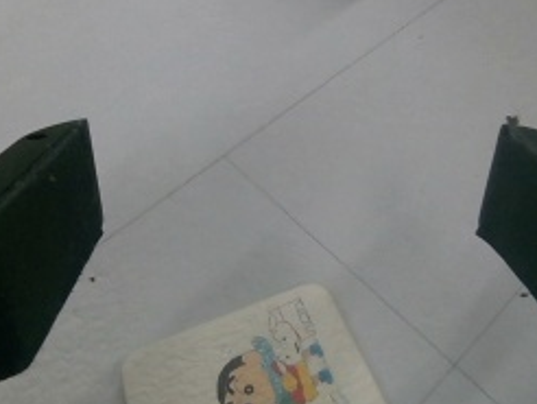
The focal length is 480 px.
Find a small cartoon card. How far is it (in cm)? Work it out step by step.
Location: (254, 383)
Edges: (123, 370), (367, 370)
Size in pixels = 367 - 123 = 244 px
Real size ≈ 6.2 cm
Depth = focal length * real size / size in pixels = 480 * 6.2 / 244 = 12.2 cm
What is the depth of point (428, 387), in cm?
11.9
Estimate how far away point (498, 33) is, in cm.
18.6
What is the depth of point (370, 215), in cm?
14.7
